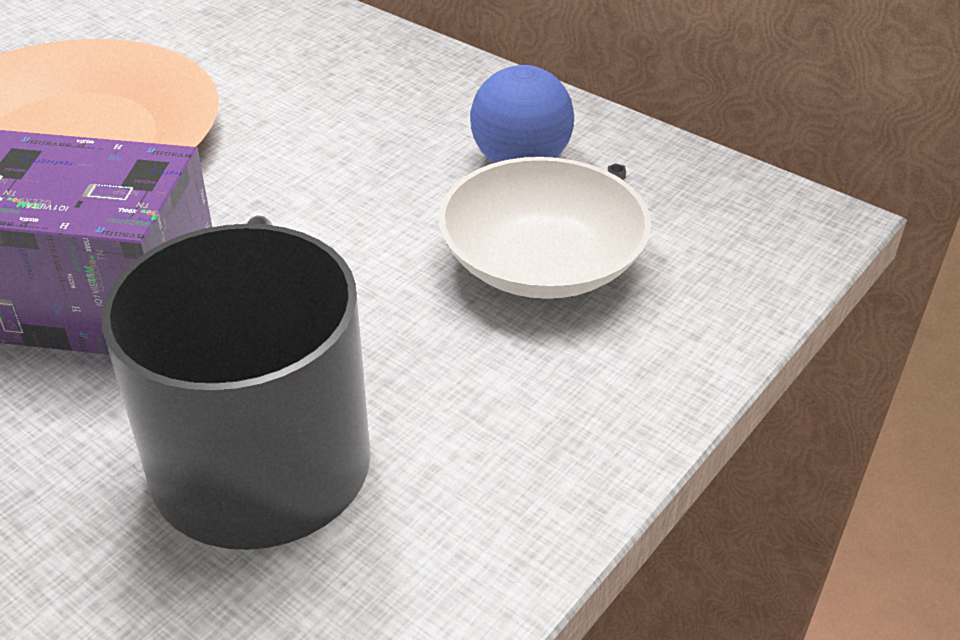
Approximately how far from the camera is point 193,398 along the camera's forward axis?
37.7 centimetres

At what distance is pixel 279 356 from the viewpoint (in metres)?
0.486

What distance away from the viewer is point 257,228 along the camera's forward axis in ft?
1.441

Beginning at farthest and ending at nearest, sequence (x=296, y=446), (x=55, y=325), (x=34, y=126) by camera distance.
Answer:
(x=34, y=126), (x=55, y=325), (x=296, y=446)

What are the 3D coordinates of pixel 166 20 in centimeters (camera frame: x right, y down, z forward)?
(-20.9, -20.0, 75.0)

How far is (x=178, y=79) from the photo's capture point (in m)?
0.665

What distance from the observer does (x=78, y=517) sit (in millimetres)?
444

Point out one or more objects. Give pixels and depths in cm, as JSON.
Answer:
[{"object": "ball", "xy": [521, 115], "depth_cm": 58.2}, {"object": "bowl", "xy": [544, 226], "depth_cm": 58.0}]

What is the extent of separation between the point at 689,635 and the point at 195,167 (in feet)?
2.366

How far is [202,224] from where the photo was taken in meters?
0.532

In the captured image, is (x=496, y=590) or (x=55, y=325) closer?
(x=496, y=590)

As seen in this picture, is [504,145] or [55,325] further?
[504,145]

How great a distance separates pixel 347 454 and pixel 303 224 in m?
0.189

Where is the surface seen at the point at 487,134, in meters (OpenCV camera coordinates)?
(0.004, -0.098, 0.593)

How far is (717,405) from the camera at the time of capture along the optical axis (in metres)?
0.492

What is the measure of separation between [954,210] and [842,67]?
104mm

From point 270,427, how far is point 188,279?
0.087 meters

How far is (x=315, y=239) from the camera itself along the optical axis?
434 millimetres
